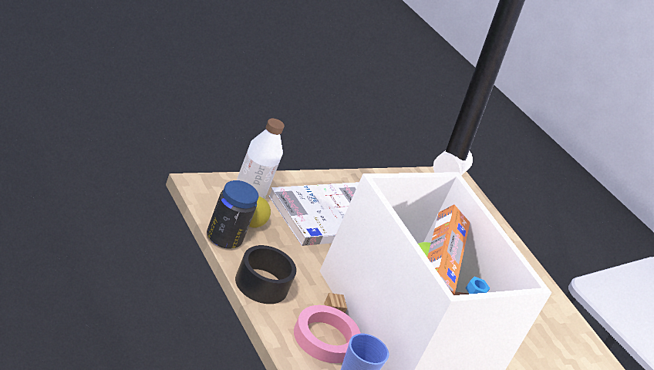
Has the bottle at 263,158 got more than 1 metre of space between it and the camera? yes
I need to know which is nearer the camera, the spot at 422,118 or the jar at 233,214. It's the jar at 233,214.
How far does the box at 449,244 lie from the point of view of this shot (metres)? I'd say 1.96 metres.
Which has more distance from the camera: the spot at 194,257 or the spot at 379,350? It's the spot at 194,257.
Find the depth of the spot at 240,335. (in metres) 3.31 metres from the camera.
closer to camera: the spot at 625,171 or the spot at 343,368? That would be the spot at 343,368.
